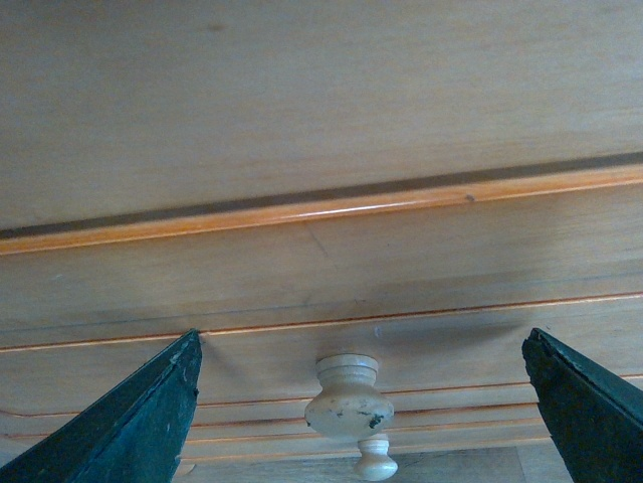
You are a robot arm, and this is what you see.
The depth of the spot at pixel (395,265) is 8 cm.
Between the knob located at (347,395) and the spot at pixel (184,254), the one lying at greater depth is the knob located at (347,395).
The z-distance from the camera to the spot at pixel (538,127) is 6 cm.
